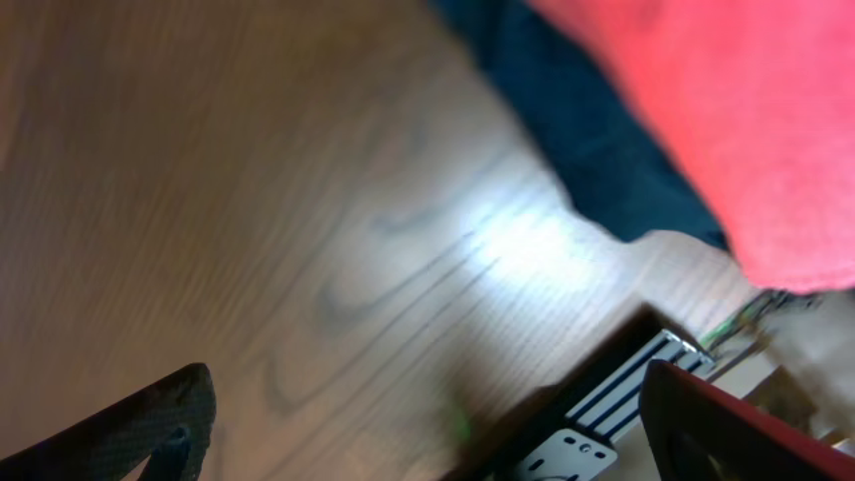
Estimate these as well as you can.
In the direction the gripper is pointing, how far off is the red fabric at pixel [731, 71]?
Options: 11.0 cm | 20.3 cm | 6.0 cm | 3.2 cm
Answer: 11.0 cm
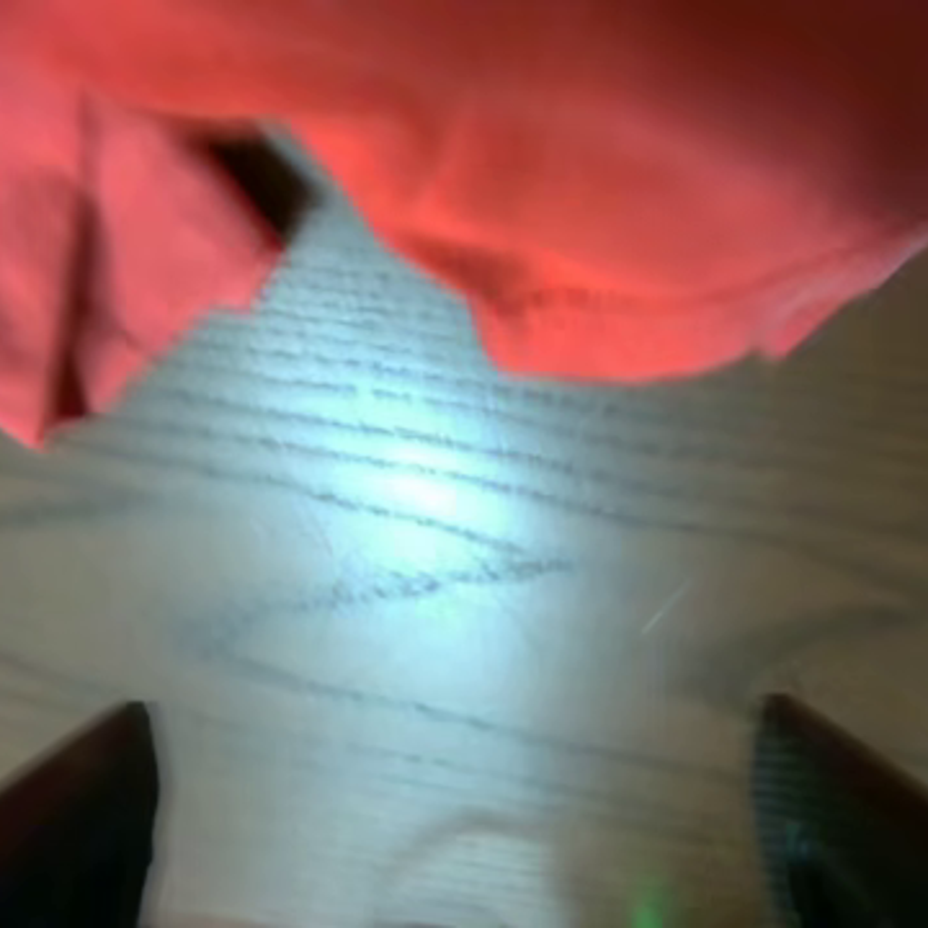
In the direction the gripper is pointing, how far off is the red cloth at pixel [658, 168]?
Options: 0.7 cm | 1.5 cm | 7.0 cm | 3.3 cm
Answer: 7.0 cm
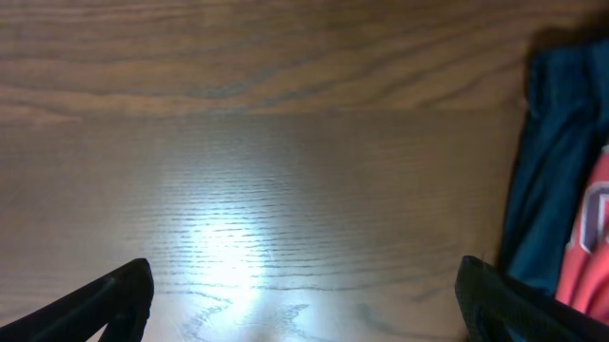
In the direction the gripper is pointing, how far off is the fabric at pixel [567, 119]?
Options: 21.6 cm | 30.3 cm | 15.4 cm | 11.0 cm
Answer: 15.4 cm
